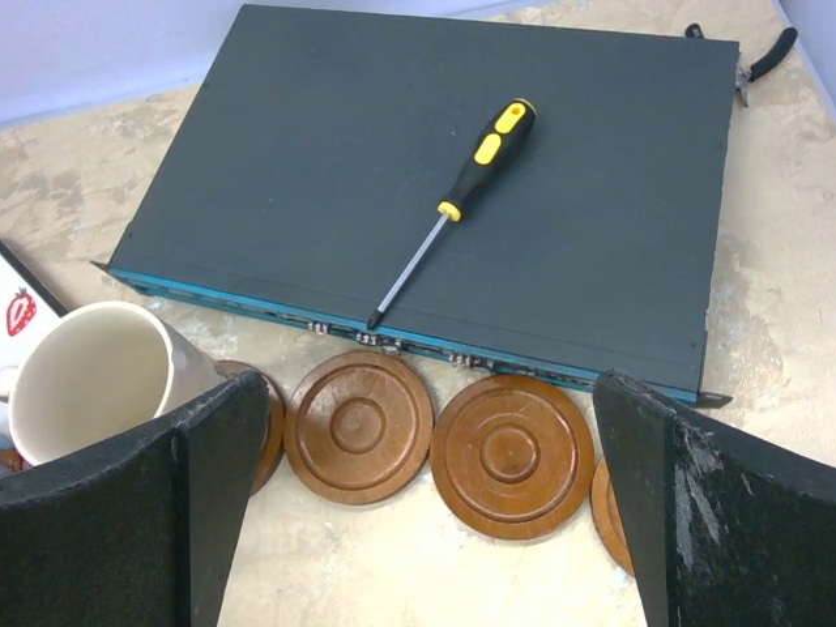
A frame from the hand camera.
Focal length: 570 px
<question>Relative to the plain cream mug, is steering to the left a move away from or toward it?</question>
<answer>toward</answer>
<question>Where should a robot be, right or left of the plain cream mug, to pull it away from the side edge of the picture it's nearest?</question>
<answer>right</answer>
